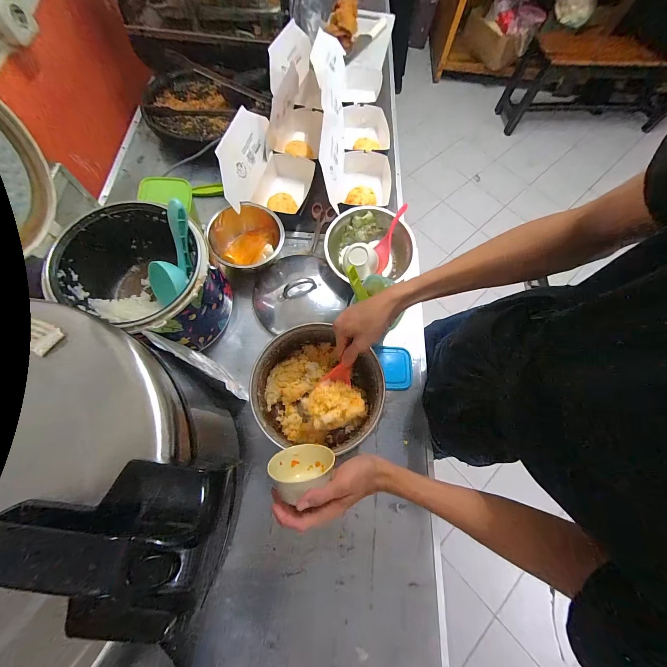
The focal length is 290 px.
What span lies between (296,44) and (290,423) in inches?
41.66

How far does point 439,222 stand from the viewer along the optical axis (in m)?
1.913

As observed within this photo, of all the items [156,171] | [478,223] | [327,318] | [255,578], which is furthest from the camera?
[478,223]

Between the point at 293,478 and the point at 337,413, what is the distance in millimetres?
114

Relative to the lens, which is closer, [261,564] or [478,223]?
[261,564]

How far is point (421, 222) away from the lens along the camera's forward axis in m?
1.907

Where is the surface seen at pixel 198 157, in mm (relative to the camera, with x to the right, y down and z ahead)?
(-362, -472, 777)

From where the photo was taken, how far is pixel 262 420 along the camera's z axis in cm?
49.1

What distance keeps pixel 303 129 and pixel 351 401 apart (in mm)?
854

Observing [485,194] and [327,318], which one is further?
[485,194]

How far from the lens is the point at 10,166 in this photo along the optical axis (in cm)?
43.0

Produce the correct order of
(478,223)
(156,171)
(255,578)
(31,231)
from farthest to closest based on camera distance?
(478,223)
(156,171)
(255,578)
(31,231)

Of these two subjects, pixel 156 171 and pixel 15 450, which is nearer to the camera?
pixel 15 450

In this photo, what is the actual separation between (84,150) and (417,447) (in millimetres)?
1301

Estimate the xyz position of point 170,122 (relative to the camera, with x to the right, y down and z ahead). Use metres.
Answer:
(-0.449, -0.583, 0.802)

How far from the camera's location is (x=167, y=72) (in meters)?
0.883

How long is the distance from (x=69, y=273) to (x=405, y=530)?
0.759m

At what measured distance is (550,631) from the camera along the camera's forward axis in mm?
1158

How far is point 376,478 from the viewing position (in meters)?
0.384

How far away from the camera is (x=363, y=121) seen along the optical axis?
0.885 metres

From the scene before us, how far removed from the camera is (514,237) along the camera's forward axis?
376 mm

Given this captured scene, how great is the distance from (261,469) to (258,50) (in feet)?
3.861

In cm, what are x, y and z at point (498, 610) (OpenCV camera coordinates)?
(66.6, 111.6, 116.9)
